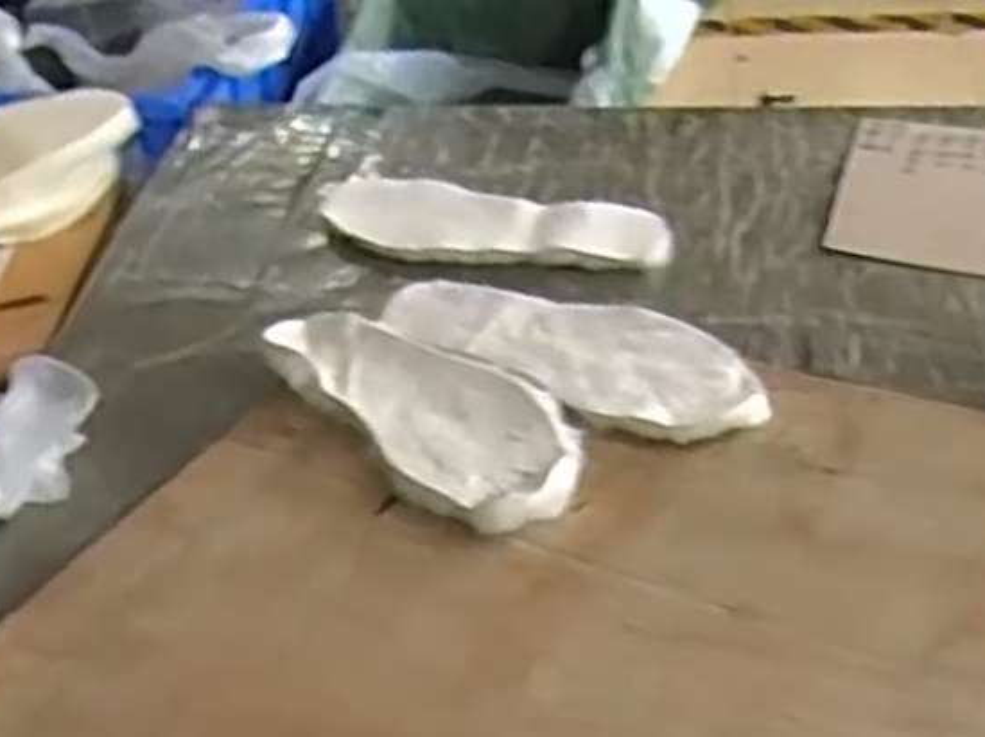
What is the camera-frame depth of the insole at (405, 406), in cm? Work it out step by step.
Opposite edges: (261, 348), (578, 483)
True size across the line of sight ≈ 21.9 cm
Apparent size = √((578 - 261)² + (483 - 348)²) = 345 px
Focal length ≈ 1270 px
Distance from the camera = focal length × true size / apparent size = 1270 × 21.9 / 345 = 80.6 cm
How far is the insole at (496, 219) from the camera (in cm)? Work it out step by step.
Opposite edges: (320, 214), (671, 232)
True size across the line of sight ≈ 27.5 cm
Apparent size = √((671 - 320)² + (232 - 214)²) = 351 px
Distance from the camera = focal length × true size / apparent size = 1270 × 27.5 / 351 = 99.5 cm
